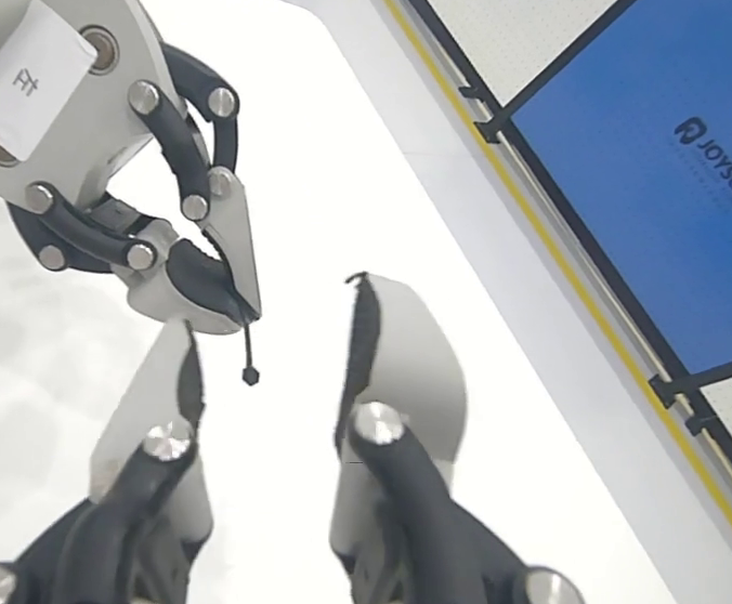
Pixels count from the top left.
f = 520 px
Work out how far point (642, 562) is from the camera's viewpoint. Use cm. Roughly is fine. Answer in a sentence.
Seen from the camera, point (642, 562) lies at a depth of 50 centimetres.

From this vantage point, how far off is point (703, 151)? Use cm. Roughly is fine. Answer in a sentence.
From the viewpoint of this photo, point (703, 151) is 211 centimetres away.

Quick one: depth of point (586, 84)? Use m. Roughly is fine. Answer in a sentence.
From where the picture was taken, point (586, 84) is about 2.32 metres away.

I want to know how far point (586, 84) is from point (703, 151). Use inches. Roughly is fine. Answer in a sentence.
The distance separating point (586, 84) and point (703, 151) is roughly 21 inches.

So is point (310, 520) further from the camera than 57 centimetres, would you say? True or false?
false

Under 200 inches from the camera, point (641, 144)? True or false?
true

